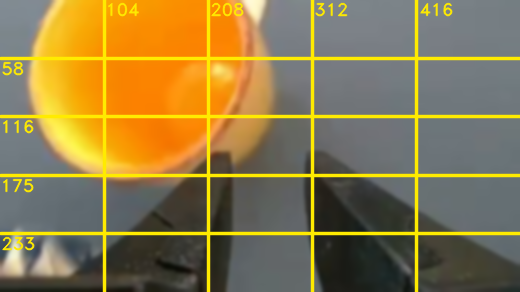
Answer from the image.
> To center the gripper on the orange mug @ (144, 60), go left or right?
left
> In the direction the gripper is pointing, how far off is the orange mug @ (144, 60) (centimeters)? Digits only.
12.6
